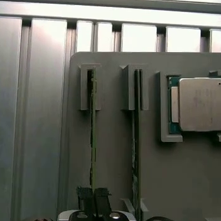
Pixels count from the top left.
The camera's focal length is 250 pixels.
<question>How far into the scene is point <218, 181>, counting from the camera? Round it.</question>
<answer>It's about 22 cm away.</answer>
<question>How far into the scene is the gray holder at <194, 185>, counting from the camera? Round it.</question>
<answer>It's about 22 cm away.</answer>
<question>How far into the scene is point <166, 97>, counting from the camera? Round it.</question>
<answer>It's about 21 cm away.</answer>
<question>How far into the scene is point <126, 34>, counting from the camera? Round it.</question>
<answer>It's about 22 cm away.</answer>
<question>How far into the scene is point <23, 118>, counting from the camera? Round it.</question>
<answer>It's about 21 cm away.</answer>
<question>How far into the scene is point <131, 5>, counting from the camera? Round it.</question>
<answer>It's about 22 cm away.</answer>
